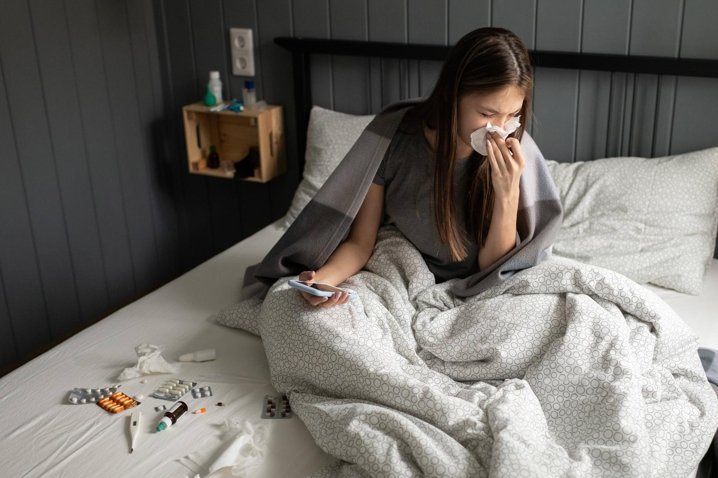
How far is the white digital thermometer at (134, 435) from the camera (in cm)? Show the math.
Edges: (135, 411), (132, 452)
True size: about 7.7 cm
Apparent size = sqrt((135 - 132)^2 + (452 - 411)^2) = 41 px
Focal length: about 740 px
Distance = focal length * true size / apparent size = 740 * 7.7 / 41 = 139.0 cm
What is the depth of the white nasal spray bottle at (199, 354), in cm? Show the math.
Edges: (178, 359), (216, 354)
True size: about 8.5 cm
Apparent size = sqrt((216 - 178)^2 + (359 - 354)^2) = 38 px
Distance = focal length * true size / apparent size = 740 * 8.5 / 38 = 165.5 cm
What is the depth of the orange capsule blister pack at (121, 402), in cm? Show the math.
Edges: (96, 403), (140, 403)
True size: about 8.7 cm
Apparent size = 140 - 96 = 44 px
Distance = focal length * true size / apparent size = 740 * 8.7 / 44 = 146.3 cm
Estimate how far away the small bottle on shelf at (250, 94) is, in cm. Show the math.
Edges: (248, 79), (250, 109)
True size: about 10.5 cm
Apparent size = sqrt((250 - 248)^2 + (109 - 79)^2) = 30 px
Distance = focal length * true size / apparent size = 740 * 10.5 / 30 = 259.0 cm
